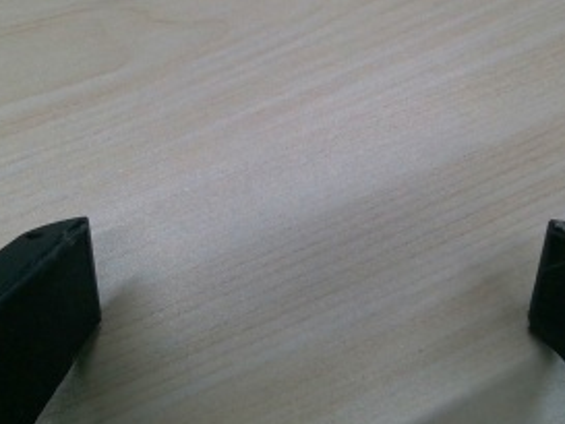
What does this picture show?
It shows a close view of a bare, light wood-grain surface with the black fingers of an open gripper at the sides.
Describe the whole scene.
The view is filled by a pale surface with a wood-grain pattern running diagonally across it. A dark gripper finger shows at the lower left and another at the right edge, both casting soft shadows. Nothing is resting on the surface between them.
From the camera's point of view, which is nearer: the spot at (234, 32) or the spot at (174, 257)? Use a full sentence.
Of the spot at (234, 32) and the spot at (174, 257), nearest the camera position is the spot at (174, 257).
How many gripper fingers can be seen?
Two
